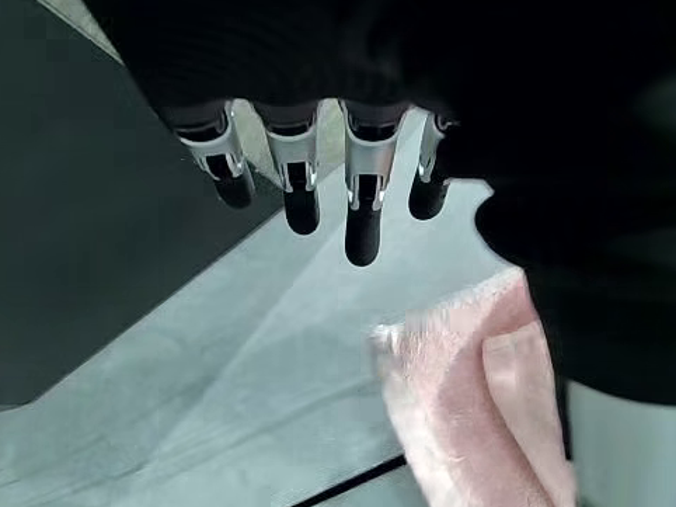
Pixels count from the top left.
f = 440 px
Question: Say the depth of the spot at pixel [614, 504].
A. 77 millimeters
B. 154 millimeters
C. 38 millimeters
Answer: A.

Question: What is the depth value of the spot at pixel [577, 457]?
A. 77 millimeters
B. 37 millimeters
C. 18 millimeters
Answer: A.

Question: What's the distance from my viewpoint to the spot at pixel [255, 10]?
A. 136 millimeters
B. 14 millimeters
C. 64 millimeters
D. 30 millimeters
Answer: C.

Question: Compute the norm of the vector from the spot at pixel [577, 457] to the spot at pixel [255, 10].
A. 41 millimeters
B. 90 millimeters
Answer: B.

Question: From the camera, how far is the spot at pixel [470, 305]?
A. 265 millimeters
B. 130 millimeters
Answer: A.

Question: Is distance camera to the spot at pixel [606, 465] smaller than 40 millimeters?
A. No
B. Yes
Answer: A.

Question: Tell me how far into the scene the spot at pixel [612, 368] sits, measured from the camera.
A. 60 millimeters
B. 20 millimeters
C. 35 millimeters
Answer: A.

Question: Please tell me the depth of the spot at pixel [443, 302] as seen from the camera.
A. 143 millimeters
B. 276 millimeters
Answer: B.

